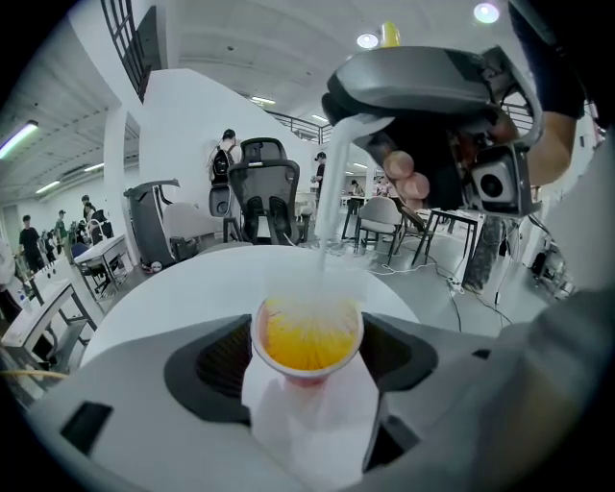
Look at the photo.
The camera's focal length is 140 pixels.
camera distance: pixel (x=295, y=180) less than pixel (x=276, y=224)?

Yes.

Along the viewing direction, how far away is pixel (x=265, y=210)? Tell me briefly.

Its depth is about 102.1 cm.

I need to know which is nearer the camera, pixel (x=367, y=207) or pixel (x=249, y=152). Tell me briefly.

Should be pixel (x=249, y=152).

